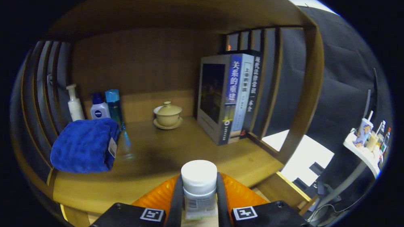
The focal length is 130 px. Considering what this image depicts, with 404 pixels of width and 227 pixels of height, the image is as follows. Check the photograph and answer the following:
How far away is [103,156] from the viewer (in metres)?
0.191

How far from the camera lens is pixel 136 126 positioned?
0.391 meters

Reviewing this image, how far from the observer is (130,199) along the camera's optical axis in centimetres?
14.8

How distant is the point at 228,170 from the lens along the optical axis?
23.5cm

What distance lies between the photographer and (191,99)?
18.64 inches

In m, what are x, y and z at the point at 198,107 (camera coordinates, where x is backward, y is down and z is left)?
(-0.420, -0.022, 0.010)

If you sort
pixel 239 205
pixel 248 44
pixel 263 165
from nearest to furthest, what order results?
pixel 239 205, pixel 263 165, pixel 248 44

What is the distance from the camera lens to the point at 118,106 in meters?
0.334

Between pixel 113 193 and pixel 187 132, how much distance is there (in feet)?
0.888

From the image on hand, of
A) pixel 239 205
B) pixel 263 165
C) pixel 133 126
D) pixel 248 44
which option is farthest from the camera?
pixel 133 126

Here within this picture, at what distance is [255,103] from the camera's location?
0.319m

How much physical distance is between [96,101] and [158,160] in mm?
277

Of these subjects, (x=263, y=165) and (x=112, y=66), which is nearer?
(x=263, y=165)

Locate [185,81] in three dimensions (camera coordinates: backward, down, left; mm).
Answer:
(-435, -126, 57)

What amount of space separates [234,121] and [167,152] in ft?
0.583

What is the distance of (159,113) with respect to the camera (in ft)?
1.190

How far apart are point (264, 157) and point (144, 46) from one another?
486mm

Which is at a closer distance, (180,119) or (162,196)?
(162,196)

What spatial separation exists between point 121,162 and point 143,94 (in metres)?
0.255

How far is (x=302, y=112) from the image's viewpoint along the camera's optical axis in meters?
0.211

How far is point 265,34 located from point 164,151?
16.47 inches

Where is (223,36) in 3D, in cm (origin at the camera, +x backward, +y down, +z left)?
(-39.6, -32.3, -7.7)
